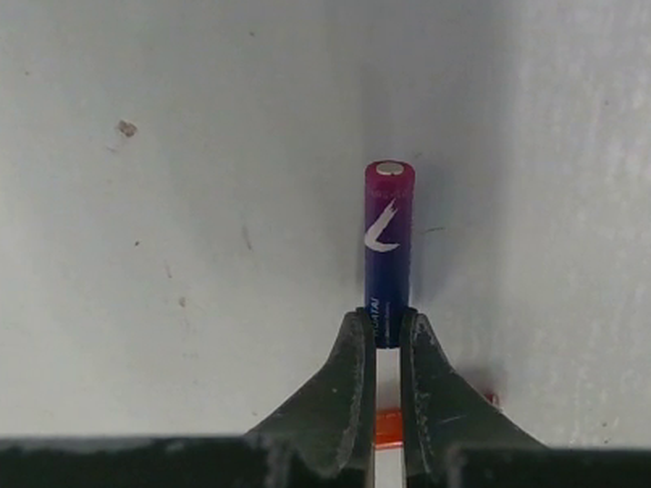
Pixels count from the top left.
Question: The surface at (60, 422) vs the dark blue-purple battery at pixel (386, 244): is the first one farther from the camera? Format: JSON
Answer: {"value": true}

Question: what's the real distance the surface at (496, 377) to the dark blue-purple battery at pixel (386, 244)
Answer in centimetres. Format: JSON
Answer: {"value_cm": 5.1}

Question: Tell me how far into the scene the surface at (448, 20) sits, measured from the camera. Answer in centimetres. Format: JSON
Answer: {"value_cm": 12.1}

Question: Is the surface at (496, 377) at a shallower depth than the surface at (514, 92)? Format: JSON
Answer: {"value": false}

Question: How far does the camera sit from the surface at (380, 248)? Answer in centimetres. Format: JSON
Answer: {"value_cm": 13.6}

